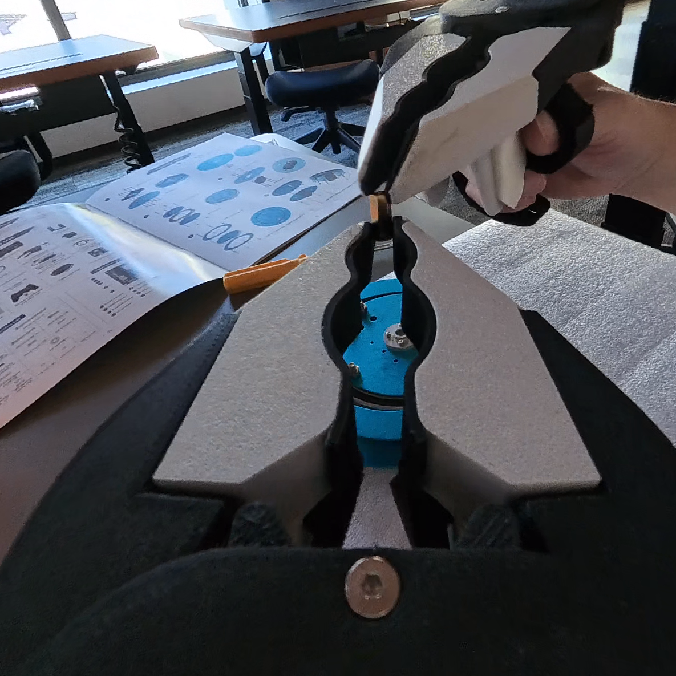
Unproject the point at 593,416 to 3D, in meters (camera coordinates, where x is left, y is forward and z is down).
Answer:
(-0.041, 0.072, 0.012)

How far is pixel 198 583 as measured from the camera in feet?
0.19

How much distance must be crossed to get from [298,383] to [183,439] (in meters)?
0.02

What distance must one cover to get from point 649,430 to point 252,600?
0.06 m

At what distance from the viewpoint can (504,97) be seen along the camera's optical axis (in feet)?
0.44

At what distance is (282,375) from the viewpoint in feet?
0.28

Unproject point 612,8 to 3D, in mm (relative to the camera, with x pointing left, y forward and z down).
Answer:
(-106, 150, -127)

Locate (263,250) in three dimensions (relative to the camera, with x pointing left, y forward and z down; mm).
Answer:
(64, 412, -81)

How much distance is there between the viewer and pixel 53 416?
0.31 meters

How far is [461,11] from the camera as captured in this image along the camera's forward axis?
181 mm

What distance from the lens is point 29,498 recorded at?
27.0 centimetres

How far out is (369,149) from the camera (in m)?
0.14

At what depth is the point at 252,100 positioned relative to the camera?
5.202ft

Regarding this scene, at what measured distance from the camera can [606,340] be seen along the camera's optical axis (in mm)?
260

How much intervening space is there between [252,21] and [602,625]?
1677 millimetres

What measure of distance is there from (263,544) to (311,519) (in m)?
0.17
